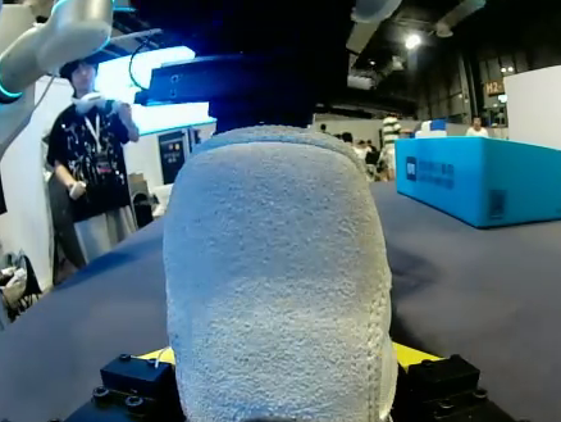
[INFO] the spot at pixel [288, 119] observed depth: 11.6 cm
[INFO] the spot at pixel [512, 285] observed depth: 17.6 cm
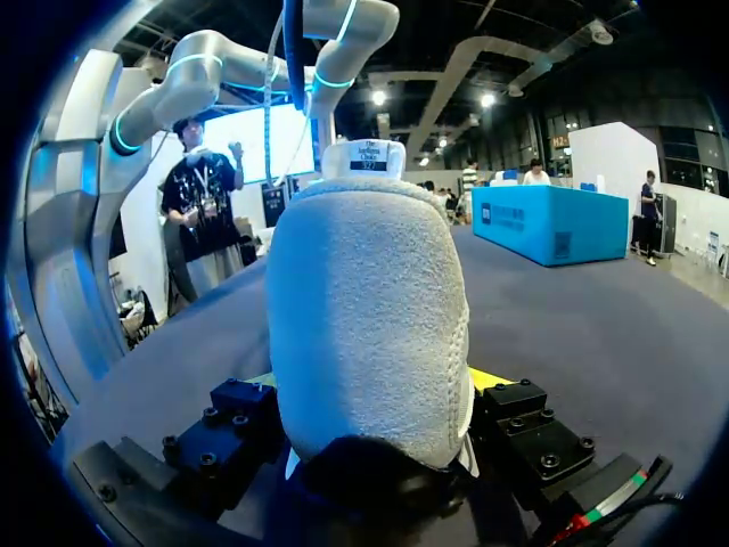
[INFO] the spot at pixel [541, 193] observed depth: 32.2 cm
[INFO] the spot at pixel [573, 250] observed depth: 33.2 cm
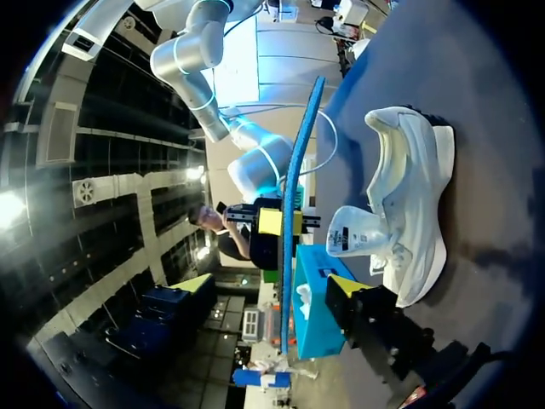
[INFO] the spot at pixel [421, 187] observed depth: 14.7 cm
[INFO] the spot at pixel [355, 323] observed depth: 6.4 cm
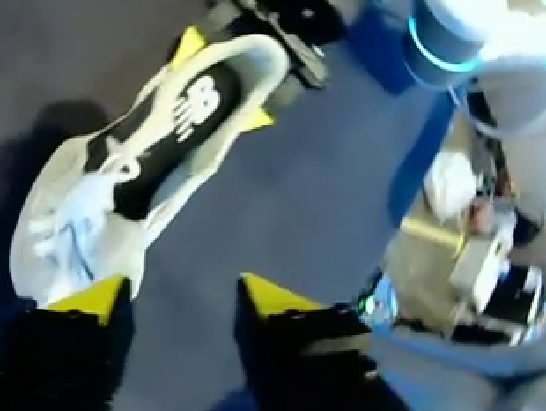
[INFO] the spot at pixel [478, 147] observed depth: 231.9 cm
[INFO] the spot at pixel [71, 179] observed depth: 24.8 cm
